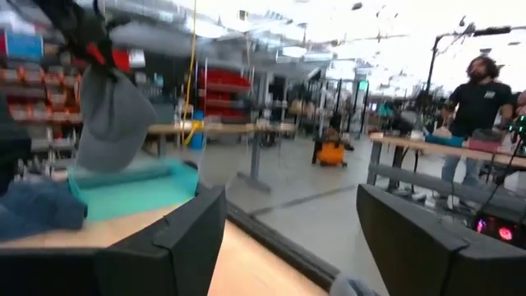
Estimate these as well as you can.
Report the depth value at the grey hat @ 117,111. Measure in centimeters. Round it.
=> Roughly 54 centimeters
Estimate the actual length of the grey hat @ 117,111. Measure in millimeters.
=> Roughly 225 millimeters
